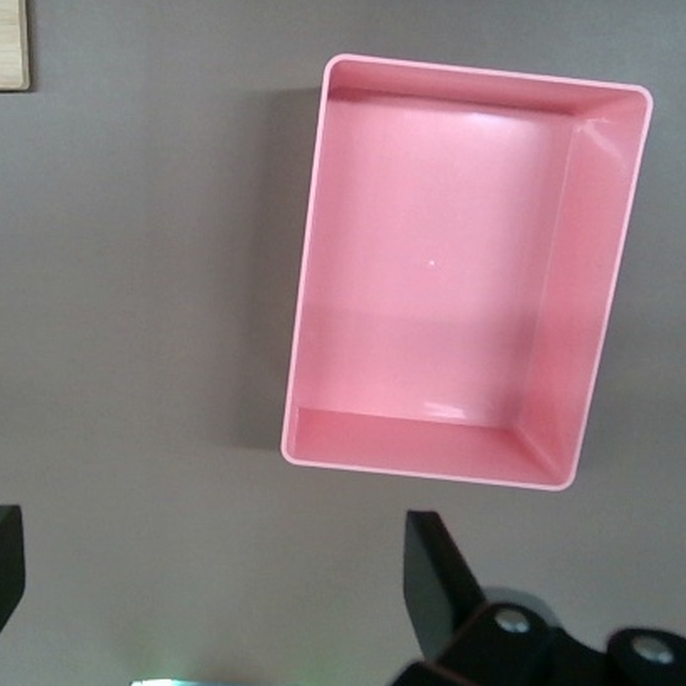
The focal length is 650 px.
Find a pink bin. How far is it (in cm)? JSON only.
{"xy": [472, 190], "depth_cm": 58.2}
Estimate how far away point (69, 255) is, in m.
0.60
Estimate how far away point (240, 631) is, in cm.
67.4
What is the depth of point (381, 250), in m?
0.59
